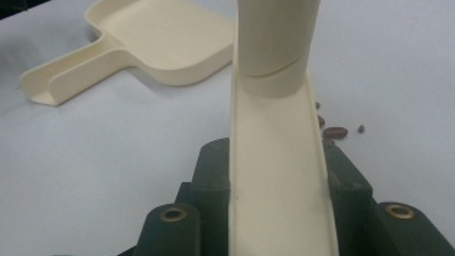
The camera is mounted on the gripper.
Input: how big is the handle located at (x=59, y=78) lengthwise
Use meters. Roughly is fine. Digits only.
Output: 0.09
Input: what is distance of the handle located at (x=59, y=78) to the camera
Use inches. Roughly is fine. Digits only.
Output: 10
